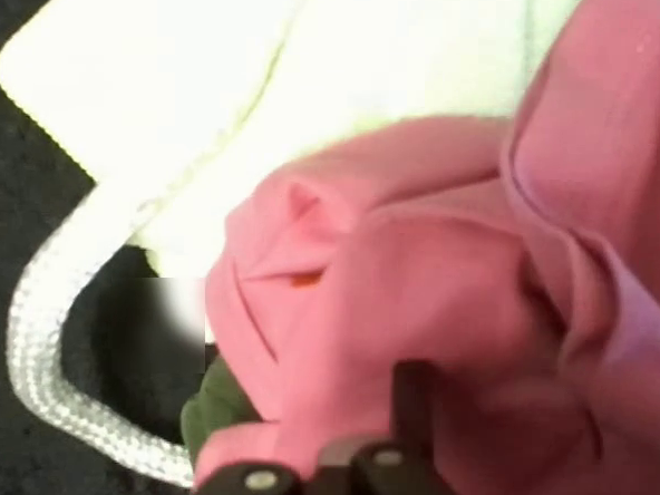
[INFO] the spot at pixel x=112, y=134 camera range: 25.5 centimeters.
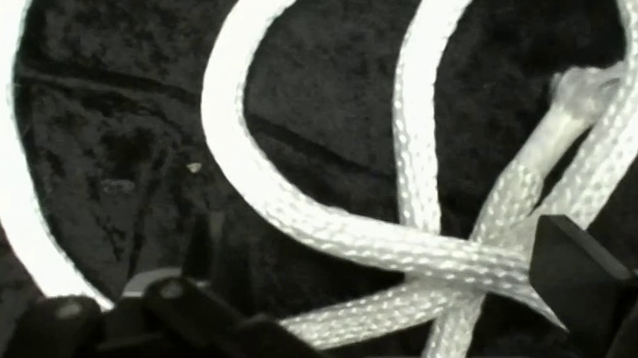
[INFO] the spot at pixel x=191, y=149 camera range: 20.3 centimeters.
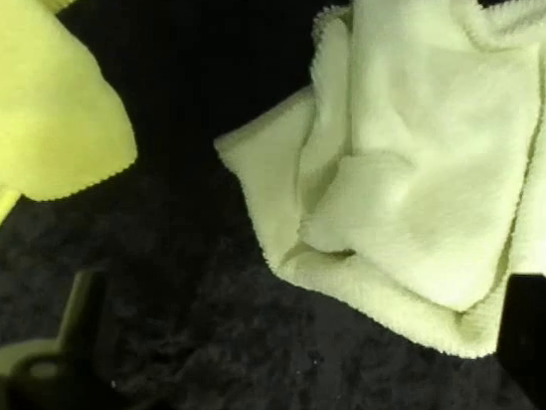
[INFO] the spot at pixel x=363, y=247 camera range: 25.5 centimeters.
